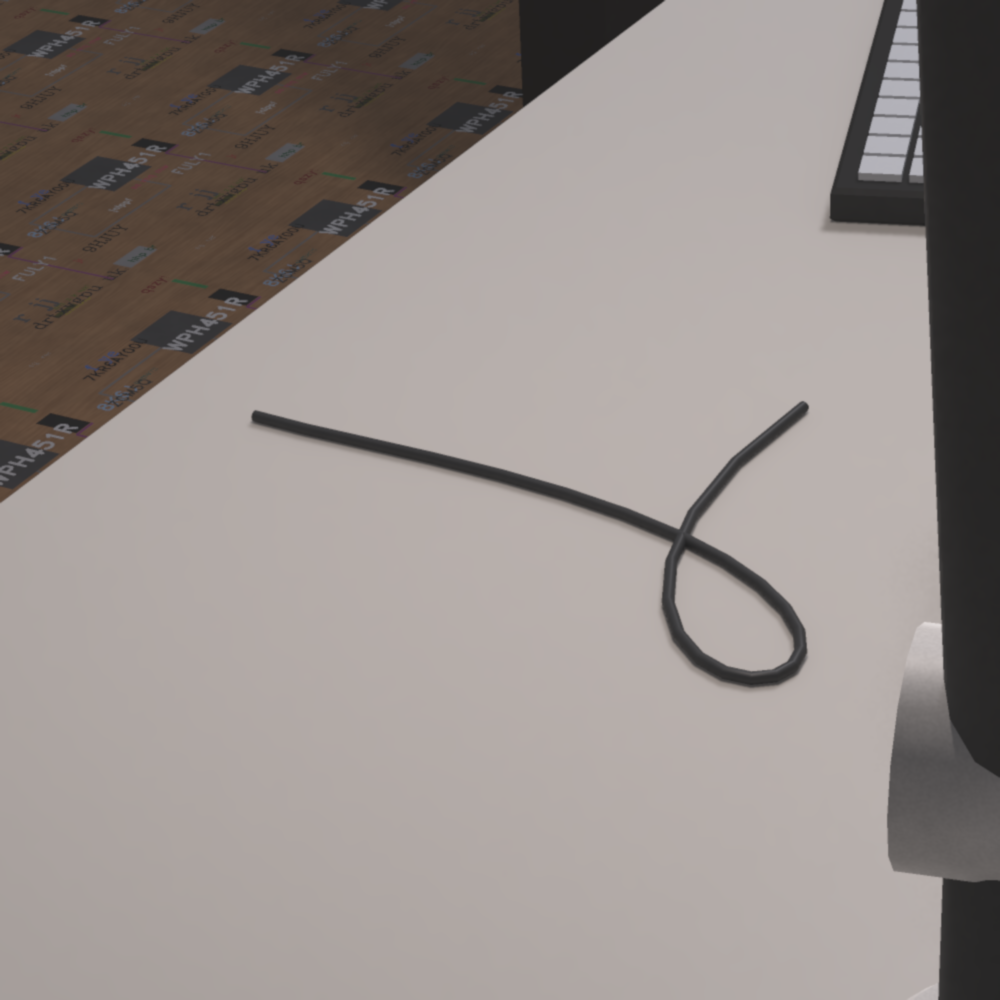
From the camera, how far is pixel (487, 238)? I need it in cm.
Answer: 117.7
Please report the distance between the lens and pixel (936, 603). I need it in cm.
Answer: 93.9
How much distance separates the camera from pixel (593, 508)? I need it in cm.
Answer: 99.4
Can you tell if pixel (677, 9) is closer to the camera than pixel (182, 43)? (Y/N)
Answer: Y.
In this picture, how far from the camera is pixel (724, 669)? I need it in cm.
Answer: 90.5
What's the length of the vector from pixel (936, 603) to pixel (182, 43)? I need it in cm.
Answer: 315.3
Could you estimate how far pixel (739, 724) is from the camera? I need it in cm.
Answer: 88.7
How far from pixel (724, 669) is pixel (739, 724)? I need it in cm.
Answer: 2.4
